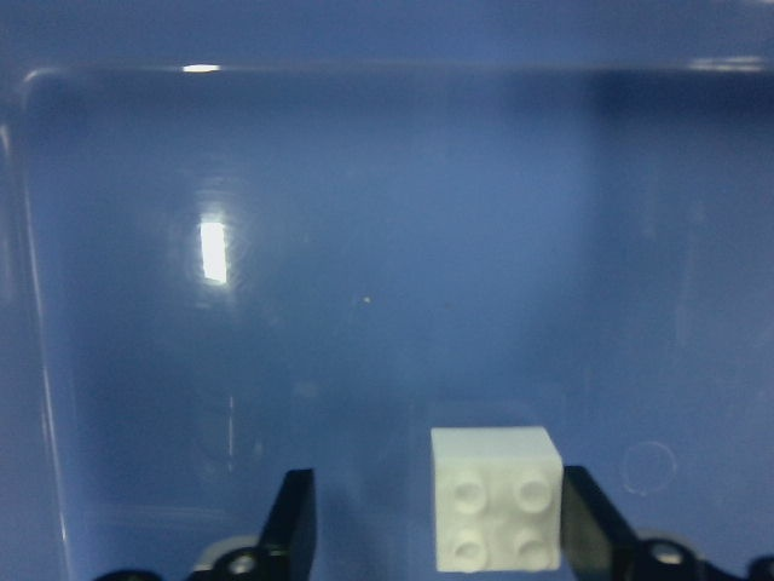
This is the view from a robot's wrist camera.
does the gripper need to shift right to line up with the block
Yes
